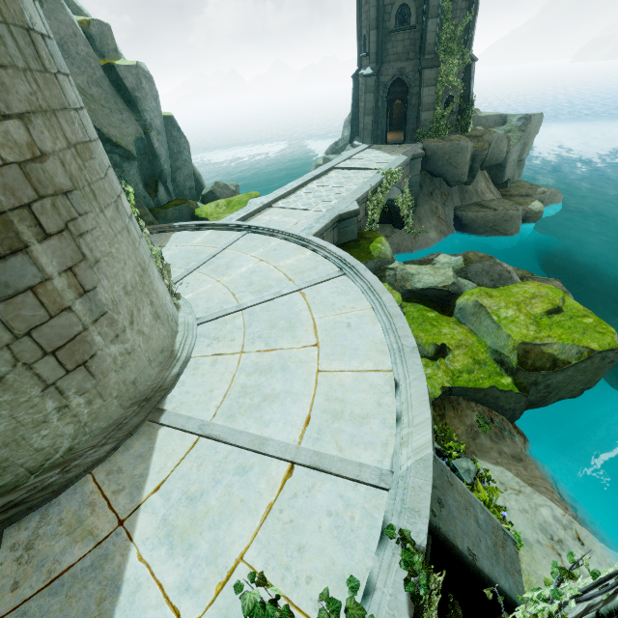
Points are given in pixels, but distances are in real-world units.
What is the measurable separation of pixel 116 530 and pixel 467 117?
2539 centimetres

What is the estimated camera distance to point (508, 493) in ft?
23.1

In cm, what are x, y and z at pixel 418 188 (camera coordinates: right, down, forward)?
(655, -719, 1847)

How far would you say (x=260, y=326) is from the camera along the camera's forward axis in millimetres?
6387

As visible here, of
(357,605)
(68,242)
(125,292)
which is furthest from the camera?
(125,292)

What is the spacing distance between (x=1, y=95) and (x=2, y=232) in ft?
4.42

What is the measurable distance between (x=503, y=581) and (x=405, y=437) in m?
1.99

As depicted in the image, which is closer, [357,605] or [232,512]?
[357,605]

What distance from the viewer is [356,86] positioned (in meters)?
21.7

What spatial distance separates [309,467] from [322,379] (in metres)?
1.47

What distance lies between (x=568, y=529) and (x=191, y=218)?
52.3 ft

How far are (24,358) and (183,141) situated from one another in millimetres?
14763

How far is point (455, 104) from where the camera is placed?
64.1ft

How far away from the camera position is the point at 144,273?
521 cm

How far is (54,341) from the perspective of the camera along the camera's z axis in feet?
12.3

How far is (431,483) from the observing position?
3.47 meters

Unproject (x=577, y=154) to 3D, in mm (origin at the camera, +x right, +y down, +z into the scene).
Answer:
(43053, -24812, 49469)

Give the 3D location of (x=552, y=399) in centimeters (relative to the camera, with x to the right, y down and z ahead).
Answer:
(693, 257, 878)

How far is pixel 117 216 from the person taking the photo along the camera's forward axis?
15.3 ft

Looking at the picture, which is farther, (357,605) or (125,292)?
(125,292)

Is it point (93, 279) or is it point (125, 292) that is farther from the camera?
point (125, 292)

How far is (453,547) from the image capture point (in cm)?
332

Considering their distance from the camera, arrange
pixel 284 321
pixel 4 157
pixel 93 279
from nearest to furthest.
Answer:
pixel 4 157, pixel 93 279, pixel 284 321
